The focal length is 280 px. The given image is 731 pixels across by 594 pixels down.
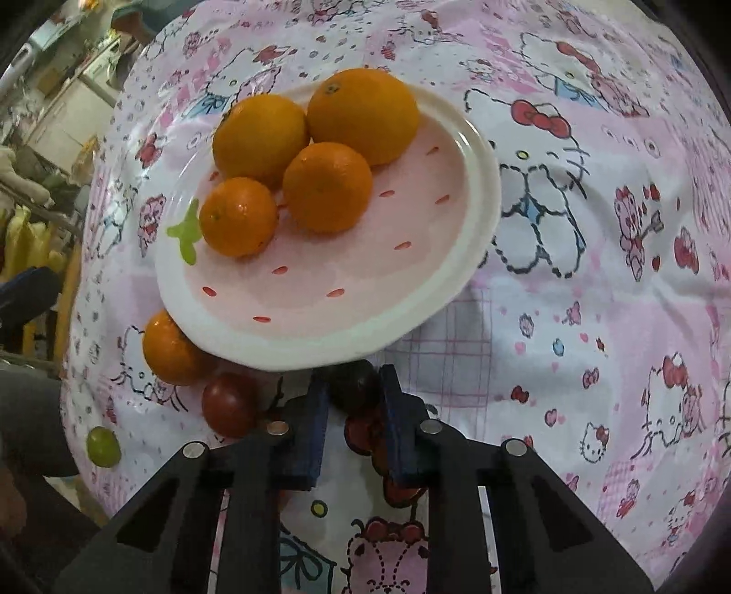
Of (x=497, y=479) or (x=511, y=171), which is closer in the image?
(x=497, y=479)

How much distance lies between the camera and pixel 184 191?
6.15 inches

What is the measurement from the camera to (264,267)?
0.487ft

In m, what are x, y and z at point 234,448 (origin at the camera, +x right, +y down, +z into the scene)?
(-0.036, 0.044, 0.072)

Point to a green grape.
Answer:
[104, 447]

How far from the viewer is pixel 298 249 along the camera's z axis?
0.482 feet

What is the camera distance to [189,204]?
6.18 inches

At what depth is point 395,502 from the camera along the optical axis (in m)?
0.10

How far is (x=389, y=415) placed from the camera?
0.09 meters

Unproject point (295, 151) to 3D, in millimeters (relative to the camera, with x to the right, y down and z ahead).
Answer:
(-32, -83, 135)

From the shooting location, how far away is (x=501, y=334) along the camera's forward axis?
4.13 inches

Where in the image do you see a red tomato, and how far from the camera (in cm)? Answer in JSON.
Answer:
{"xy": [229, 405], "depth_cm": 11.6}

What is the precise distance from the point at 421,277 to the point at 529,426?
0.08m

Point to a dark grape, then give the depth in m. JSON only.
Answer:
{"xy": [354, 386], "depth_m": 0.111}

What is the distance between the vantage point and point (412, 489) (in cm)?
9.8

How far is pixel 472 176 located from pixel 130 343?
23.6 centimetres

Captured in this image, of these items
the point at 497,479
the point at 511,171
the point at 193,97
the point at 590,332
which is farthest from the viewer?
the point at 193,97

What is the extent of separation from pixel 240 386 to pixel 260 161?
0.379 ft
